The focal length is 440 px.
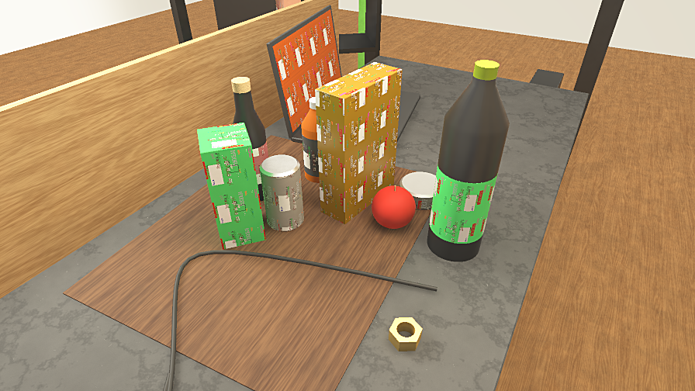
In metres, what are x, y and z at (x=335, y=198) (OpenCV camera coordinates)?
(-0.021, 0.005, 0.762)

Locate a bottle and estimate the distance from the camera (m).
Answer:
(468,167), 0.603 m

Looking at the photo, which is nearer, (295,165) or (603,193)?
(295,165)

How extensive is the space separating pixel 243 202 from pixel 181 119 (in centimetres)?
48.8

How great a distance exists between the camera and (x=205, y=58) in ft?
3.525

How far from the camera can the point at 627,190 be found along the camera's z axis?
90.16 inches

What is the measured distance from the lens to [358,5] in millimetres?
2719

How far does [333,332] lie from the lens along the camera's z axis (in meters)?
0.596

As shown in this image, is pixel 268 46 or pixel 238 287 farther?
pixel 268 46

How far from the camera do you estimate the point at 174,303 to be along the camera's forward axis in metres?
0.628

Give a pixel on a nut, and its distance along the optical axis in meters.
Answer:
(403, 341), 0.563 meters

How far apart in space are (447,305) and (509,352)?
103.9cm

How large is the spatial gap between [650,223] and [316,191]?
1.935 meters

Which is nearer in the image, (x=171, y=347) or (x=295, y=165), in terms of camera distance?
(x=171, y=347)

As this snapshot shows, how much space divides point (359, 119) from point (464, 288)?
0.307 metres

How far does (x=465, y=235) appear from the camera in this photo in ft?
2.214

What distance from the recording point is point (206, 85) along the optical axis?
1.105 m

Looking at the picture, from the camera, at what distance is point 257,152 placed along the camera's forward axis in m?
0.778

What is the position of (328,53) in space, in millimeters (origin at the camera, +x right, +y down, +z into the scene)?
(-51, -382, 1178)

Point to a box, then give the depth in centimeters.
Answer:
(357, 138), 70.6 centimeters
